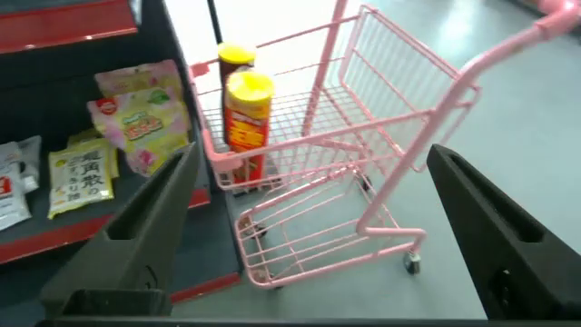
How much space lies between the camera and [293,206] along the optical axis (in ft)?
4.058

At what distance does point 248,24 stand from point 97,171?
2.117 m

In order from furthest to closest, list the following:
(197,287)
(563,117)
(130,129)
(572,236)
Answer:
1. (563,117)
2. (572,236)
3. (197,287)
4. (130,129)

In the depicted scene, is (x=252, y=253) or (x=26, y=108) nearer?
(x=26, y=108)

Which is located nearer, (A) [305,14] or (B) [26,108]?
(B) [26,108]

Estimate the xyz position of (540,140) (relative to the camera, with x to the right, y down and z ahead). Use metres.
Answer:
(1.325, -0.120, 1.548)

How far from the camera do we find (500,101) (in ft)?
5.679

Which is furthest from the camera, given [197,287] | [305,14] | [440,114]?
[305,14]

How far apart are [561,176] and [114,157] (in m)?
1.864

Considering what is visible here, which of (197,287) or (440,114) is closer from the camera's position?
(440,114)

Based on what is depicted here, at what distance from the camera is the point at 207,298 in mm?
1009

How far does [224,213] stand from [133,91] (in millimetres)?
545

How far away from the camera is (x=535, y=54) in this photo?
2020mm

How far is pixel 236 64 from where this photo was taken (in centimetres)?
49.5

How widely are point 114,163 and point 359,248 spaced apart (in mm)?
870

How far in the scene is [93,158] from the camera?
0.717 m

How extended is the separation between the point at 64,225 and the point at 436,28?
9.028 ft

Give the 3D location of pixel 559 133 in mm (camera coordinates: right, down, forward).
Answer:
(1449, -156, 1574)

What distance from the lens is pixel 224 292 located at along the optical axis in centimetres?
102.5

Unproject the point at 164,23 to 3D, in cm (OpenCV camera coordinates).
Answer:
(-28.6, -32.4, 68.3)

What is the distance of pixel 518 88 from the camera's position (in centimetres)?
179.9

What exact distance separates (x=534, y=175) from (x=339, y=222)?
1006 millimetres

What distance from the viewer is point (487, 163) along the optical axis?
4.782ft
